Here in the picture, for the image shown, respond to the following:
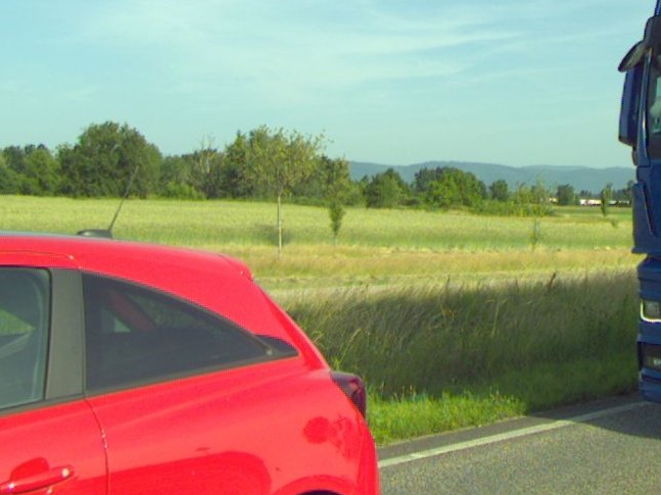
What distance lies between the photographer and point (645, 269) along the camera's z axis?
26.0ft

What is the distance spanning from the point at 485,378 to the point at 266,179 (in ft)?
76.3

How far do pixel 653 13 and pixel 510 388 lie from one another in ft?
11.2

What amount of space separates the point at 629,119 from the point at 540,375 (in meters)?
3.11

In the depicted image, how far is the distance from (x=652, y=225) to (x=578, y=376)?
2.89 meters

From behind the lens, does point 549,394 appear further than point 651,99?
Yes

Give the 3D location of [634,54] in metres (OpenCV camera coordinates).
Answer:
(2.30, -1.41, 7.82)

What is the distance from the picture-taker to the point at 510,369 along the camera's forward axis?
11343mm

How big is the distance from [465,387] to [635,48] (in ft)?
11.7

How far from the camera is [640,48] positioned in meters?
7.89

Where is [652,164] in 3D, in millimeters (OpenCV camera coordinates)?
(2440, -607, 7884)

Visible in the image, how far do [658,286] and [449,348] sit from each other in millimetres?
4859

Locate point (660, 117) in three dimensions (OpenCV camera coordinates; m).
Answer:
(2.50, -0.95, 7.90)

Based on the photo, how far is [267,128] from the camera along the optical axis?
108ft

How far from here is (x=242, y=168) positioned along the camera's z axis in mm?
33031

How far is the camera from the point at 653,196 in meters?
7.88

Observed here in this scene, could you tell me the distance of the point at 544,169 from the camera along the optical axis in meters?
43.5

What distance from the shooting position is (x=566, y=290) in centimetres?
2051

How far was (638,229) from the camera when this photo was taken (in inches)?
313
